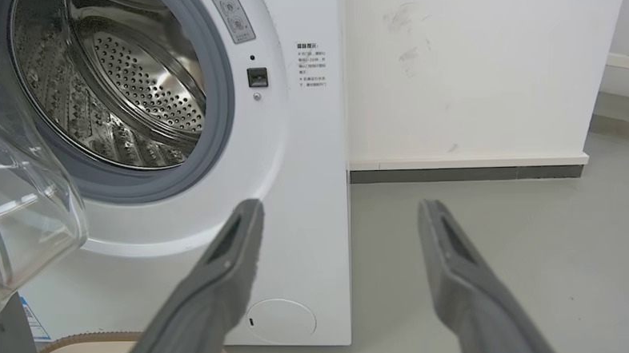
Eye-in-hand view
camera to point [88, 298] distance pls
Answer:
~64.2 cm
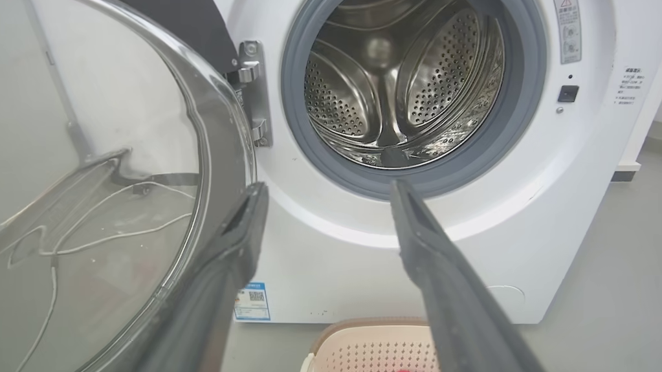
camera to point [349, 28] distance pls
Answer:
~70.3 cm
